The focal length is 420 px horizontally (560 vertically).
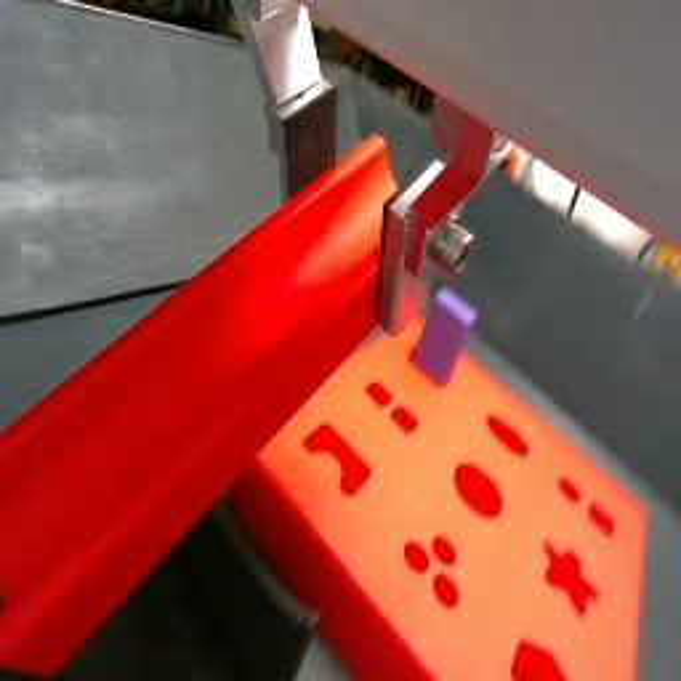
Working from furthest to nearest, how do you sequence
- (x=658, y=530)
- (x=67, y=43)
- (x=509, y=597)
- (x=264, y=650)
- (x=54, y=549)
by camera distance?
(x=658, y=530)
(x=67, y=43)
(x=509, y=597)
(x=264, y=650)
(x=54, y=549)

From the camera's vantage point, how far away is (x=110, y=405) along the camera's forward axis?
0.104m

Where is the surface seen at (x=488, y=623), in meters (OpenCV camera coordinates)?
(0.084, 0.115, 0.222)

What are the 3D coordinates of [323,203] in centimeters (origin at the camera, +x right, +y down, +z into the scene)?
(-0.3, -3.4, 13.6)

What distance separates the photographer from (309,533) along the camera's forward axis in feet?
0.750

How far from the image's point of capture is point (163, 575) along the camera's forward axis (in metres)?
0.231

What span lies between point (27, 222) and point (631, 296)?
1.896 ft

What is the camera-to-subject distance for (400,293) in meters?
0.137

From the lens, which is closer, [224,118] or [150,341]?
[150,341]

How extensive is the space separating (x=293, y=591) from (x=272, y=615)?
0.229 feet

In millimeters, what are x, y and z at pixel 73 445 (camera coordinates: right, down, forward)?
(-63, 19, 100)

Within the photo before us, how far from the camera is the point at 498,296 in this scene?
522mm

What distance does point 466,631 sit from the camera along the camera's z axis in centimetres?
21.5

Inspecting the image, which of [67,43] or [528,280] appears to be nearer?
[67,43]

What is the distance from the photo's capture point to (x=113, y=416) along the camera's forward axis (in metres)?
0.104

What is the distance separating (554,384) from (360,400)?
0.301 metres

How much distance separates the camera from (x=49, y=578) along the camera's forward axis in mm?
95

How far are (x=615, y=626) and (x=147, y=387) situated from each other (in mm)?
286

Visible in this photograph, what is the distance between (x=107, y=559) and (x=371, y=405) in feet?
0.736

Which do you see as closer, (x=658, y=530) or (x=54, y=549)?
(x=54, y=549)

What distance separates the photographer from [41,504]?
96mm

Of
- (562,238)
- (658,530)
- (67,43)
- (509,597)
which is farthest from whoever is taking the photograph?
(562,238)

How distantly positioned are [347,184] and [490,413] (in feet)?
0.854
